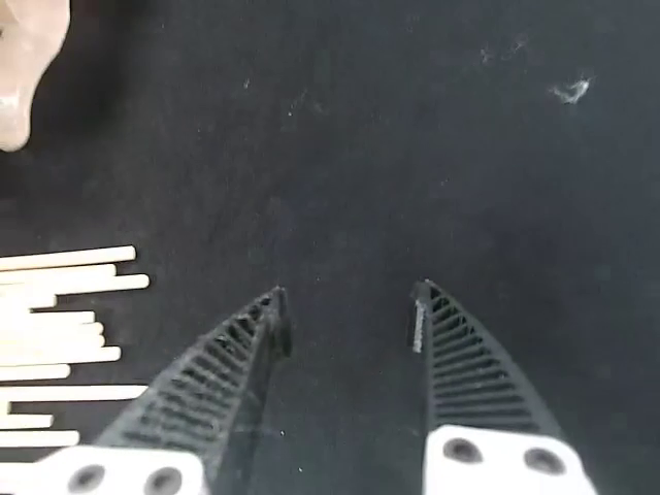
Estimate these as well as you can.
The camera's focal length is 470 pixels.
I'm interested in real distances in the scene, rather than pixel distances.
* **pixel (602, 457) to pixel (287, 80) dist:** 252 mm.
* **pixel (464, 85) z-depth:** 277 mm.
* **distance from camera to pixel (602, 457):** 230 mm.
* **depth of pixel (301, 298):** 227 mm.
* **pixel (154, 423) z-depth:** 87 mm.
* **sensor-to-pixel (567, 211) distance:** 262 mm.
